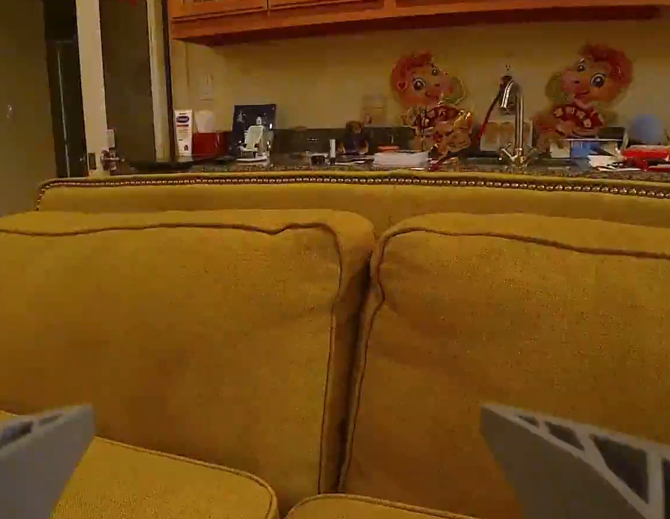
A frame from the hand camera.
<question>How far away from the viewer does pixel 244,303 sit?
(A) 64.1 cm (B) 121.0 cm (C) 18.0 cm (D) 34.0 cm</question>
<answer>A</answer>
<question>i need the depth for pixel 204,149
(A) 221.8 cm (B) 132.6 cm</question>
<answer>A</answer>
<question>What is the depth value of pixel 8,507?
(A) 11.5 cm (B) 5.3 cm (C) 7.8 cm</question>
<answer>C</answer>
<question>Of the two, pixel 625,332 and pixel 59,444, which is closest to the camera?
(A) pixel 59,444 (B) pixel 625,332</question>
<answer>A</answer>
<question>depth from camera for pixel 129,389
(A) 131.6 cm (B) 64.1 cm</question>
<answer>B</answer>
